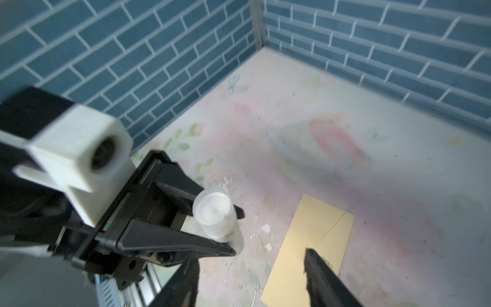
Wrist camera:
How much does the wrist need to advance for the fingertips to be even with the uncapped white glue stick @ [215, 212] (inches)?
0.9 inches more.
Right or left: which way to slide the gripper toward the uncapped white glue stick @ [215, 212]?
Looks like left.
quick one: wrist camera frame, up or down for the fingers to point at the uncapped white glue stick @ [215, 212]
It's up.
